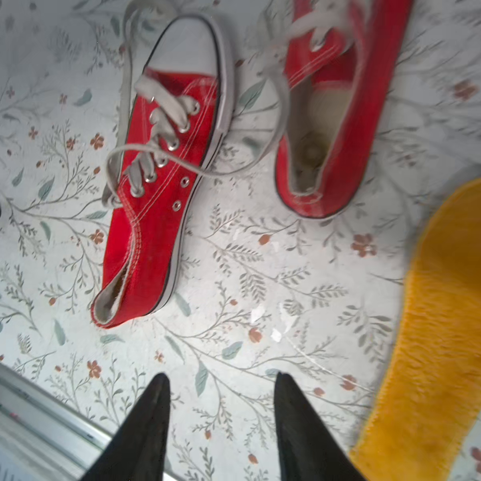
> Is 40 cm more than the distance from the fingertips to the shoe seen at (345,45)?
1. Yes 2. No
1.
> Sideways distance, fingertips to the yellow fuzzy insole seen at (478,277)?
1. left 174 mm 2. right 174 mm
2.
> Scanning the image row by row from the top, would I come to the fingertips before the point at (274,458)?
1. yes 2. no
1.
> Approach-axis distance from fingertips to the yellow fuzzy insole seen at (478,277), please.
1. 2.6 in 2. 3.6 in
2.
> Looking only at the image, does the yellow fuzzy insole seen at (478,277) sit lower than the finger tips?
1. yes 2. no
2.
